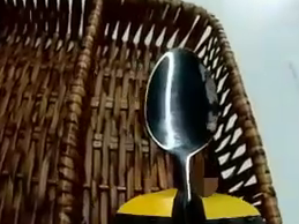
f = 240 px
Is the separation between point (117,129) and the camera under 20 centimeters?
yes
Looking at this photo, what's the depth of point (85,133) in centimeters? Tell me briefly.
From where the picture was taken, point (85,133) is about 13.6 centimeters away.
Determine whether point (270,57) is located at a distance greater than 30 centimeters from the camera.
no
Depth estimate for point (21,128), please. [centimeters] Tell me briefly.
In this image, the depth of point (21,128) is roughly 13.1 centimeters.
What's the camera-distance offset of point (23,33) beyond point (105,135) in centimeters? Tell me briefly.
In this image, point (23,33) is behind point (105,135) by roughly 2.9 centimeters.
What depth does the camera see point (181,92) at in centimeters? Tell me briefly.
The camera is separated from point (181,92) by 13.8 centimeters.
